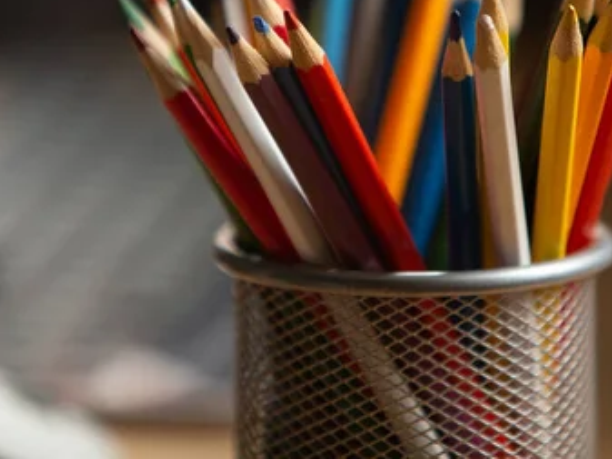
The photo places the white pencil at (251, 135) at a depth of 0.42 m.
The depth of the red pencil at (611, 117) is 0.43 m.
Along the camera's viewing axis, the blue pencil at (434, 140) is 0.45 m out.
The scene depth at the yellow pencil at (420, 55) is 0.46 m.
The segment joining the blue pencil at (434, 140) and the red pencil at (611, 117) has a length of 0.04 m.
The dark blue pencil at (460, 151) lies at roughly 0.42 m from the camera.
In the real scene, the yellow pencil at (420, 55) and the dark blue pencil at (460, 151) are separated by 0.05 m, point to point.
